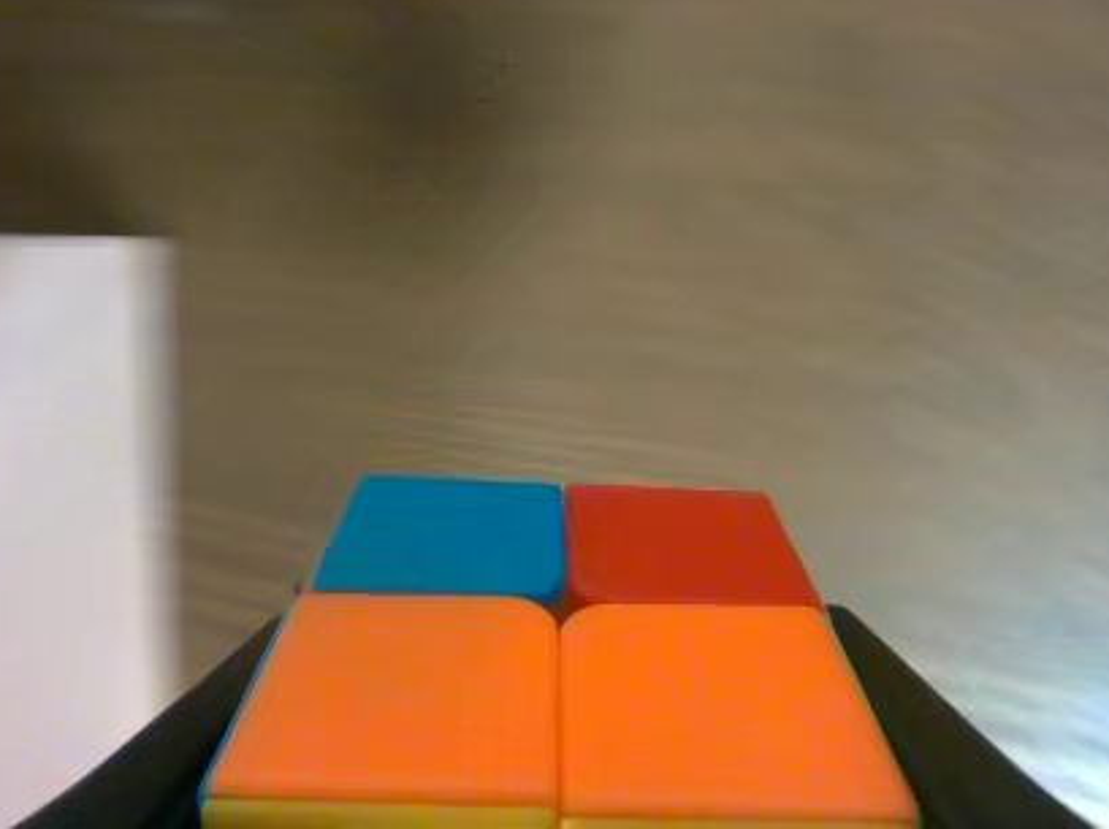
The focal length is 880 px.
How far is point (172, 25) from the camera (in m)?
0.241
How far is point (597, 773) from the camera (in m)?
0.064
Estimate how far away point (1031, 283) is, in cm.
18.5
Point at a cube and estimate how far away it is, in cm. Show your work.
Pixel: (719, 730)
Endpoints: (562, 716), (871, 716)
Span in the image = 871 - 562 = 309 px
Physical span ~ 2.5 cm
Depth = focal length * physical span / span in the image = 880 * 2.5 / 309 = 7.1 cm
